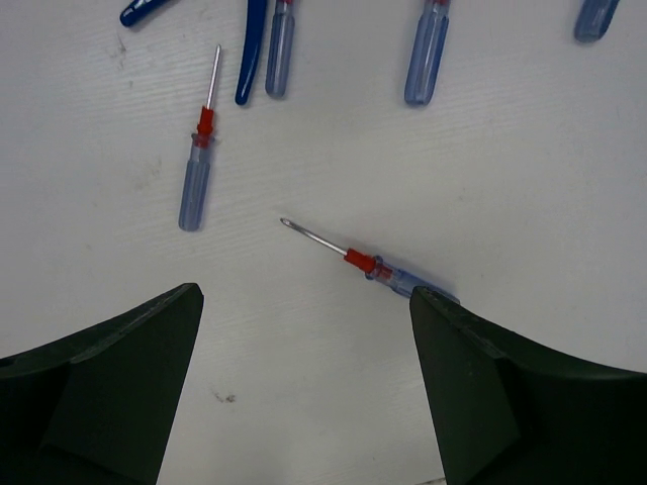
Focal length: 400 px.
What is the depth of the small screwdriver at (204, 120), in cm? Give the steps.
True span: about 12.7 cm
Edges: (188, 231), (216, 47)
Apparent span = sqrt((216 - 188)^2 + (231 - 47)^2) = 186 px
Depth = focal length * true span / apparent span = 400 * 12.7 / 186 = 27.3 cm
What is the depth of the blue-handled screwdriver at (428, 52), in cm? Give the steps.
True span: about 2.0 cm
Edges: (412, 49), (441, 55)
Apparent span = sqrt((441 - 412)^2 + (55 - 49)^2) = 30 px
Depth = focal length * true span / apparent span = 400 * 2.0 / 30 = 26.7 cm
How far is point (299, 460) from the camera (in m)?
0.35
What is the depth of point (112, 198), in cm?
28.1
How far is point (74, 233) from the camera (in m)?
0.28
